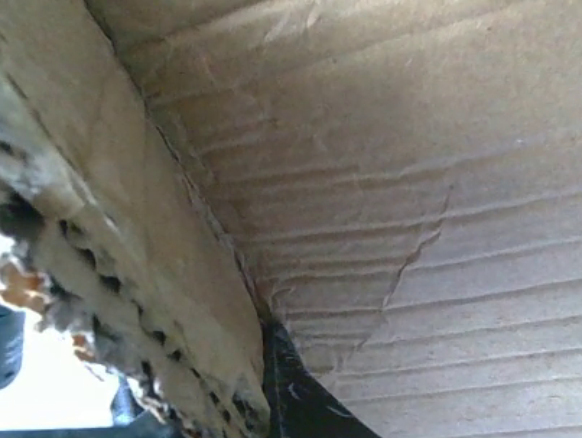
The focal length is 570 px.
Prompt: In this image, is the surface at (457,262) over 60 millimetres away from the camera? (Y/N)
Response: Y

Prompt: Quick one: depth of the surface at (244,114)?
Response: 109 millimetres

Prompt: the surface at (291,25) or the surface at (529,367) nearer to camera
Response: The surface at (291,25)

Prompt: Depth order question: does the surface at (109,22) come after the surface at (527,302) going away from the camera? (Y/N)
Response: N

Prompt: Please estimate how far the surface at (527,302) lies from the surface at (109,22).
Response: 110 millimetres

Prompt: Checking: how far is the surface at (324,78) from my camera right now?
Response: 103 millimetres

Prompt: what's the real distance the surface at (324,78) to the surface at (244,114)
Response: 17 millimetres

